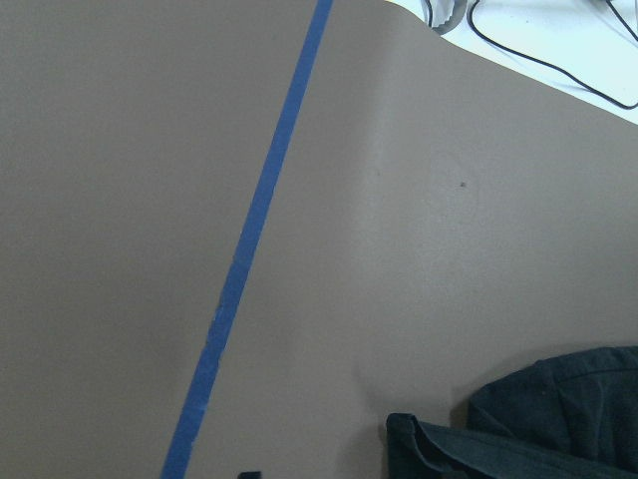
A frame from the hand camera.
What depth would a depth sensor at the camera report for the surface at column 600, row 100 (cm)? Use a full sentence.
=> The estimated depth of the surface at column 600, row 100 from the camera is 53.9 centimeters.
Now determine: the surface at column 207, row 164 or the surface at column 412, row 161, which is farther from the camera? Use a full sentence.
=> From the camera's viewpoint, the farther of the surface at column 207, row 164 and the surface at column 412, row 161 is the surface at column 412, row 161.
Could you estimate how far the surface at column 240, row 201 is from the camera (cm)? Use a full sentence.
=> The range from the camera to the surface at column 240, row 201 is 25.4 centimeters.
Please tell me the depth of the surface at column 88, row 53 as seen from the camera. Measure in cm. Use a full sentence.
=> In camera coordinates, the surface at column 88, row 53 has a depth of 26.0 centimeters.
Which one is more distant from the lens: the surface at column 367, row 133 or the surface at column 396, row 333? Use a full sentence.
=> As for the surface at column 367, row 133 and the surface at column 396, row 333, the farther away is the surface at column 367, row 133.
